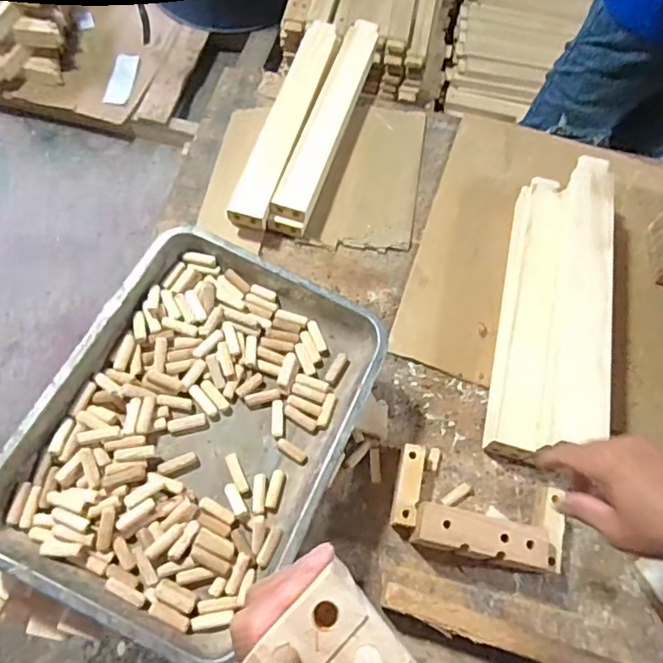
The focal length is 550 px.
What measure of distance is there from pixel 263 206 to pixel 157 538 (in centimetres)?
45.6

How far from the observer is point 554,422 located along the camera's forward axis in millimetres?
652

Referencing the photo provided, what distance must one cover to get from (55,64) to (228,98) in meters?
1.08

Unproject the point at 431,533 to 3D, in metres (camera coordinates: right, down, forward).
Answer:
(0.110, 0.223, 0.605)

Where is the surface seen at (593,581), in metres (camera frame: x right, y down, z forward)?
(0.311, 0.295, 0.650)

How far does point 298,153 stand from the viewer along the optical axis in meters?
0.82

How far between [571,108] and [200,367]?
0.82 metres

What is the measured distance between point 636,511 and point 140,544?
17.34 inches

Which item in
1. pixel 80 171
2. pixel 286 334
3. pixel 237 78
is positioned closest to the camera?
pixel 286 334

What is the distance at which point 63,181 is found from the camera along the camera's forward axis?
5.469ft

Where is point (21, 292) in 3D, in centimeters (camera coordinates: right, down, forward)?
(-86.0, -10.8, 151.4)

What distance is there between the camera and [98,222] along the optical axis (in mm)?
1631

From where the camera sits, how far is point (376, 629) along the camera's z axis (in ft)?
0.78

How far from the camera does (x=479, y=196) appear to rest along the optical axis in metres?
0.86

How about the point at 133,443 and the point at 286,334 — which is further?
the point at 286,334

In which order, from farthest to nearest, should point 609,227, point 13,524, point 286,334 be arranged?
1. point 609,227
2. point 286,334
3. point 13,524

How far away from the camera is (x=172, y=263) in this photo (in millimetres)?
643

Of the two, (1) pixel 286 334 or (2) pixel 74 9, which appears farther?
(2) pixel 74 9

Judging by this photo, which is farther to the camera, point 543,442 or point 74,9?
point 74,9

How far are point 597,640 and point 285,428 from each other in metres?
0.42

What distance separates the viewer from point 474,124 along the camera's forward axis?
926 mm

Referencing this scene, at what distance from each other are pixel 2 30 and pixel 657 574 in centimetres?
195.0

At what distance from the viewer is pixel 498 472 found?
0.70 m
